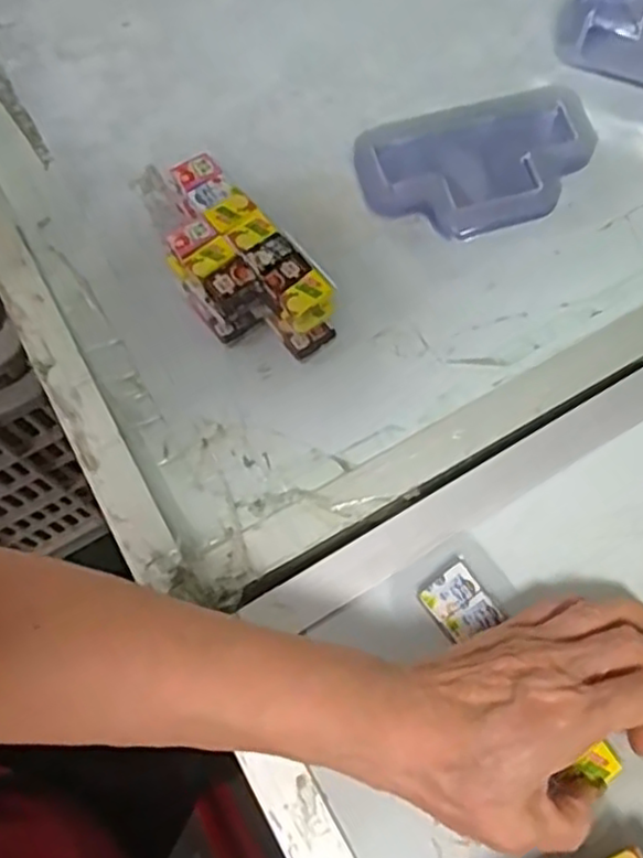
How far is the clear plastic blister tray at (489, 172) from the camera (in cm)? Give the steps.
Edges: (361, 190), (596, 134)
Real span ≈ 14.3 cm
Apparent span = √((596 − 361)² + (190 − 134)²) = 242 px
Focal length ≈ 740 px
Distance from the camera = focal length × real span / apparent span = 740 × 14.3 / 242 = 43.7 cm
